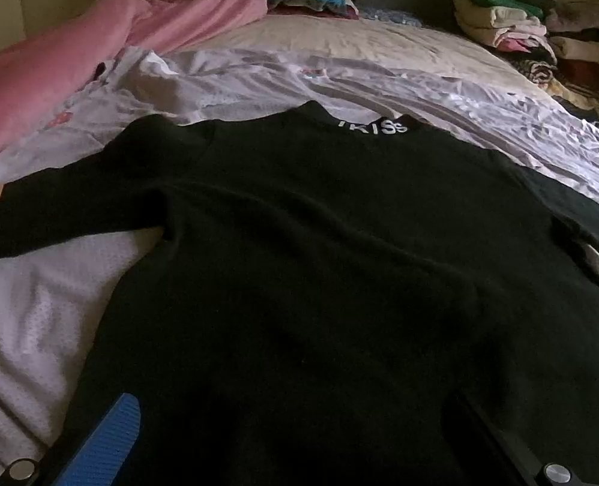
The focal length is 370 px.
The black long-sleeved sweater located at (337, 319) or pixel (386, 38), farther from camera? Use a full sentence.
Ranking the black long-sleeved sweater located at (337, 319) and pixel (386, 38) by depth, the farther comes out as pixel (386, 38).
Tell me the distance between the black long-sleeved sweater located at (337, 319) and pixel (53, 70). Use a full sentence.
The distance from the black long-sleeved sweater located at (337, 319) to pixel (53, 70) is 24.5 inches.
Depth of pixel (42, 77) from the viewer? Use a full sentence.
Judging by eye, pixel (42, 77) is 18.2 inches from the camera.
